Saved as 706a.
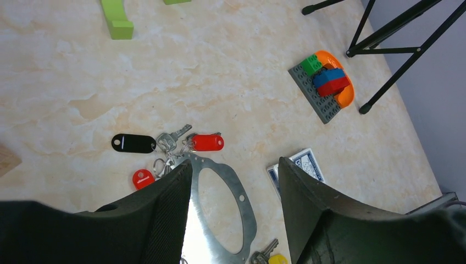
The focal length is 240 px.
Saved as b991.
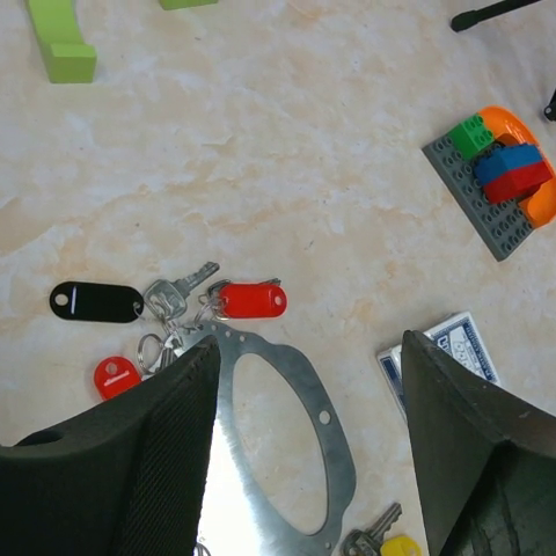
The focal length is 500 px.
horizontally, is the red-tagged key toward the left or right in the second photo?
left
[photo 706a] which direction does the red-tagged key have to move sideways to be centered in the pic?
right
